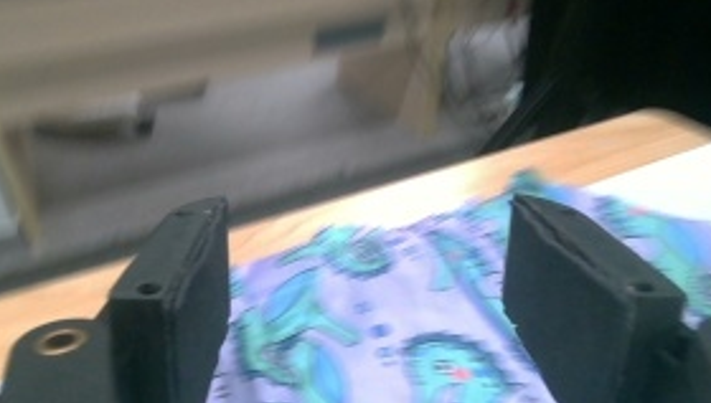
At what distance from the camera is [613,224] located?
0.378 meters

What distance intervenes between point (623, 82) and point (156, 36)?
1.094m

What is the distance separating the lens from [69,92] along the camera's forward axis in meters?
1.191

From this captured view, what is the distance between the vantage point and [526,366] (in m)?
0.296

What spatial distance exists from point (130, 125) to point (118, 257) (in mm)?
626

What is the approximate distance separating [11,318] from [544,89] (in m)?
1.243

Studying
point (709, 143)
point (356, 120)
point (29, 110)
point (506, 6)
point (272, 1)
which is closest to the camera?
point (709, 143)

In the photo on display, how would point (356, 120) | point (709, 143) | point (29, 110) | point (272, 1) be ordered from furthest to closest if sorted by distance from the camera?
point (356, 120) → point (272, 1) → point (29, 110) → point (709, 143)

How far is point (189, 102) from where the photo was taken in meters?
1.944

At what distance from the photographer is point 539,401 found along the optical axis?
0.912ft

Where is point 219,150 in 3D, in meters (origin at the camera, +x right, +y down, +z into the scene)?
(-0.422, -0.157, 1.679)

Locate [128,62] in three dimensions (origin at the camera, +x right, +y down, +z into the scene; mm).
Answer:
(-519, -319, 1221)

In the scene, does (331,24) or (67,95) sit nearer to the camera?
(67,95)

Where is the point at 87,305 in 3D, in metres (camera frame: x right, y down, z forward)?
(-0.178, 0.069, 0.352)

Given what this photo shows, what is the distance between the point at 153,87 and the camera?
1.279 metres

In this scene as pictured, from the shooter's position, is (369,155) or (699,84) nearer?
(699,84)

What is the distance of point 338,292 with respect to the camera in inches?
12.68

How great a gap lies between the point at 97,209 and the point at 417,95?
3.225ft

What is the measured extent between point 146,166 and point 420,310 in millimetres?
1451

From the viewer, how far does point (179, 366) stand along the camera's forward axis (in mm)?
72

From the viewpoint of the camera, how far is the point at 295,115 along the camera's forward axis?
1.870m

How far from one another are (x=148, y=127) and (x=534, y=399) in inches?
68.21

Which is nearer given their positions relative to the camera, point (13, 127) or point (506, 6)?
point (13, 127)
